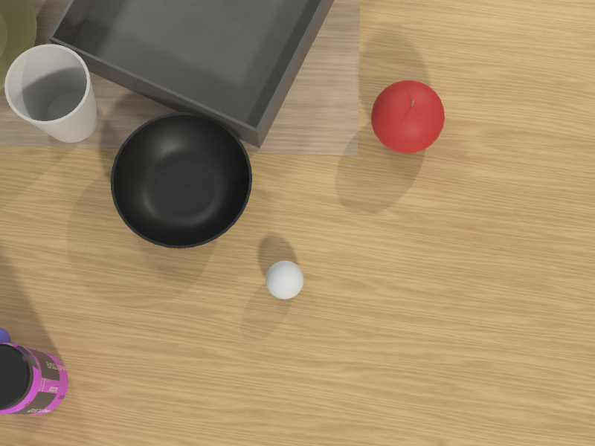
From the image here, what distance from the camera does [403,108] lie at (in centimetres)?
89.6

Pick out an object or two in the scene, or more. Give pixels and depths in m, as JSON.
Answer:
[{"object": "cup", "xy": [53, 92], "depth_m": 0.957}]

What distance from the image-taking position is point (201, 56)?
3.217 ft

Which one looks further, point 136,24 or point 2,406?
point 136,24

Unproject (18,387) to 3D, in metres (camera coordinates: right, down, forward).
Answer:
(-0.247, 0.145, 0.773)

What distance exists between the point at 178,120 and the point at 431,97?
0.874 ft

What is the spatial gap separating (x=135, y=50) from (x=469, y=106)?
37.8 cm

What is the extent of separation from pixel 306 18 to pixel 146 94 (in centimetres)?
20.1

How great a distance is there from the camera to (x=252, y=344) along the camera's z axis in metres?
0.912

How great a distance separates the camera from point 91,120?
93.4cm

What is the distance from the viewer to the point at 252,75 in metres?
0.976

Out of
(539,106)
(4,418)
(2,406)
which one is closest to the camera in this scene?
(2,406)

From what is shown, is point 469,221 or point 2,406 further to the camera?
point 469,221

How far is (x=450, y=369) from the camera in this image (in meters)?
0.906

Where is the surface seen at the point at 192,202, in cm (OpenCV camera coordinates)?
(-11.3, -2.2, 94.2)

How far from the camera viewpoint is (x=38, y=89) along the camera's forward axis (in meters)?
0.933

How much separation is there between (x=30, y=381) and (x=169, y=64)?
0.388 m

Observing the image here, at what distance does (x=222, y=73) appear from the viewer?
38.42 inches
